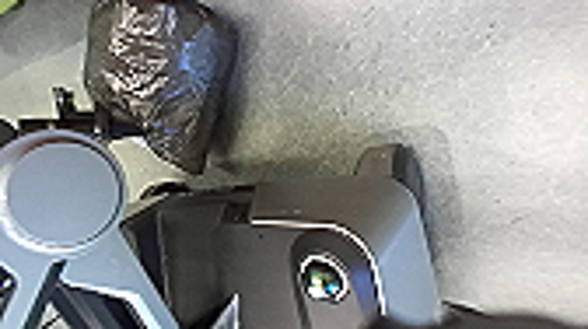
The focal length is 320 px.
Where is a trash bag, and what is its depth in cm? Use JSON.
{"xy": [162, 43], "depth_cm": 52.7}
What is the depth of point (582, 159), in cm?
41.1
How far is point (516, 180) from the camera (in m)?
0.455
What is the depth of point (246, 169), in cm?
70.8
